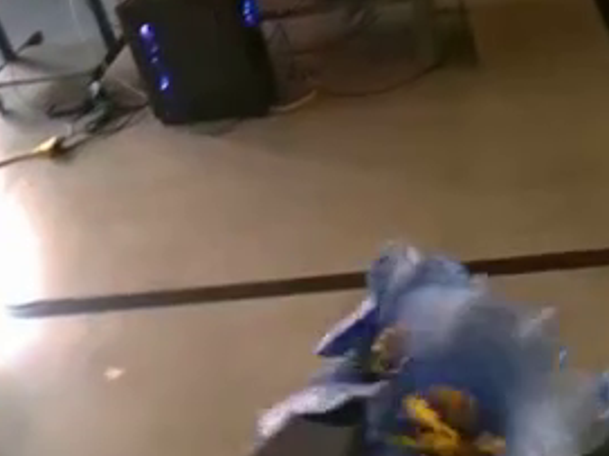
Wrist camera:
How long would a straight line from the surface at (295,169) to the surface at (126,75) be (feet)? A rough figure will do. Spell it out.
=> four feet
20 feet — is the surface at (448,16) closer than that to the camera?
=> yes
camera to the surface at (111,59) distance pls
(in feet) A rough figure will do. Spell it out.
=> eleven feet
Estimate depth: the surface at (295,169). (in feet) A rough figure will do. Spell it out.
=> eight feet
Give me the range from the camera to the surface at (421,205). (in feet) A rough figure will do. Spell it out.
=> seven feet
